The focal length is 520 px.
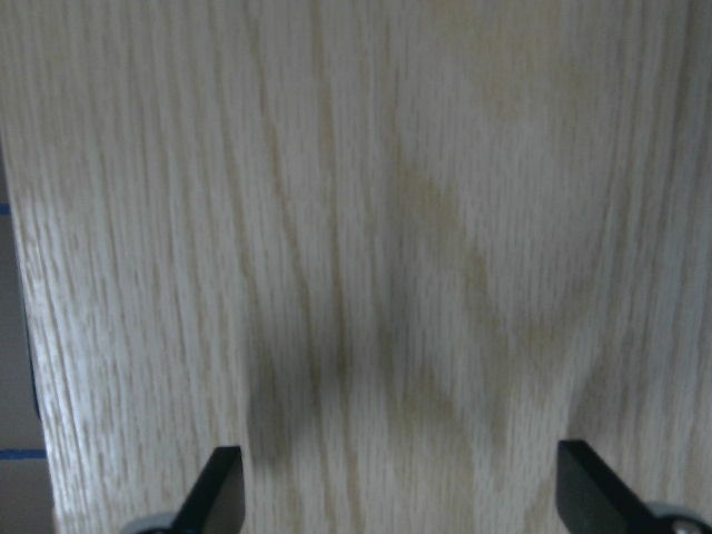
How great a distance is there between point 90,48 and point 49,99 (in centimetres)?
1.9

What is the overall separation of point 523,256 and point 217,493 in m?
0.109

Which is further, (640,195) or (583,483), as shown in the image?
(640,195)

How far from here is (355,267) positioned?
16.0 centimetres

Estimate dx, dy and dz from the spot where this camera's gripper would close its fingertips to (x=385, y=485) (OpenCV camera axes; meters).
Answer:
(-0.003, 0.015, 0.012)

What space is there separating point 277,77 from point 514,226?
0.084 m

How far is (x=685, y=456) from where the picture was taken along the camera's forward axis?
171 mm

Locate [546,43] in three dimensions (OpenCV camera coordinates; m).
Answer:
(0.055, -0.066, 0.150)

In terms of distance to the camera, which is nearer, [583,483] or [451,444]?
[583,483]

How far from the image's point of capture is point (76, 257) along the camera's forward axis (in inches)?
6.24

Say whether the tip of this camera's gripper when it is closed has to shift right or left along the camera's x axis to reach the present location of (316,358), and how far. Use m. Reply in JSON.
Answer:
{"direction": "left", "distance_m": 0.025}

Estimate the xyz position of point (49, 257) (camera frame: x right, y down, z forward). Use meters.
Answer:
(-0.095, -0.003, 0.158)

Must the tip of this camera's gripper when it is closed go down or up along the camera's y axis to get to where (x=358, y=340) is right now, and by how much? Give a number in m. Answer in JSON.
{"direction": "up", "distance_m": 0.035}

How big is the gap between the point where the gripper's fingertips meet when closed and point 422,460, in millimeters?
15

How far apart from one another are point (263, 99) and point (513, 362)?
112mm

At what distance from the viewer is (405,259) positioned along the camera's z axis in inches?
6.30

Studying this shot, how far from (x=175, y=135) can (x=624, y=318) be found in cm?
15.0

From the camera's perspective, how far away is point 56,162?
0.154m

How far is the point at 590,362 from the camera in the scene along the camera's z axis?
16.6 centimetres

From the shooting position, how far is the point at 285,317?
16.2 cm

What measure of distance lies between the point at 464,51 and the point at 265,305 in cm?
9.7

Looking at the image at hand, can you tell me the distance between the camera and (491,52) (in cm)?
15.1

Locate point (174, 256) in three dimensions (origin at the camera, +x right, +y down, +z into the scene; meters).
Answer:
(-0.056, -0.004, 0.159)

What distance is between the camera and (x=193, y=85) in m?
0.151
